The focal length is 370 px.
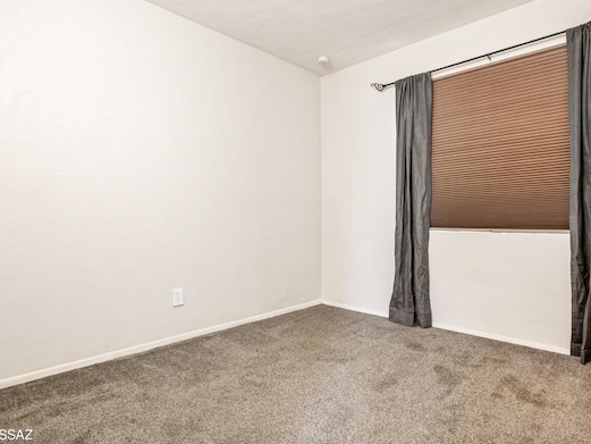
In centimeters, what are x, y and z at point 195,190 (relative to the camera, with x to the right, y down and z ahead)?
(-76, -24, 284)

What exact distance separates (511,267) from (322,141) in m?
2.08

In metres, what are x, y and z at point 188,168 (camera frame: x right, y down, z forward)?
(-0.80, -0.40, 2.80)

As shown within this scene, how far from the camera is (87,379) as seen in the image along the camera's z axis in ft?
6.89

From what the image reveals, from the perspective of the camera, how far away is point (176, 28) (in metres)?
2.68

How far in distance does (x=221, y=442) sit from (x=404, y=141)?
2.53 metres

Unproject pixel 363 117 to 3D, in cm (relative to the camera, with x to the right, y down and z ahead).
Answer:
(64, -99, 348)

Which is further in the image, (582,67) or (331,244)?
(331,244)

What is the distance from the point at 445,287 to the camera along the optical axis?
9.75 ft

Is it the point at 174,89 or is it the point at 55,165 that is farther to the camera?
the point at 174,89

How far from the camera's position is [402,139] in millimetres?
3102

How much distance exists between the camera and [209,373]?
217cm

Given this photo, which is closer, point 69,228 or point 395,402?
point 395,402

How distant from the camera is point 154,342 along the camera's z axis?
8.54 feet

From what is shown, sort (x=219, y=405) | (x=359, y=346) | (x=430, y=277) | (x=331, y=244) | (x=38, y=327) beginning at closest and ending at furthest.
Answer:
(x=219, y=405), (x=38, y=327), (x=359, y=346), (x=430, y=277), (x=331, y=244)

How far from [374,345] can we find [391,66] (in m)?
2.36

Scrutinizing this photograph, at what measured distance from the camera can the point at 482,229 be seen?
9.17 feet

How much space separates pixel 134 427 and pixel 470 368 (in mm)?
1828

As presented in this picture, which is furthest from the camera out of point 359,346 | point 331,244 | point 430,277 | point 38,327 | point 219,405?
point 331,244

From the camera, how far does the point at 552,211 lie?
8.12 ft

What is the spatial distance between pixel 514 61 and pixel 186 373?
3.01m

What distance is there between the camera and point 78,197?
2.26 metres

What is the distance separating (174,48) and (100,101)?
702 mm
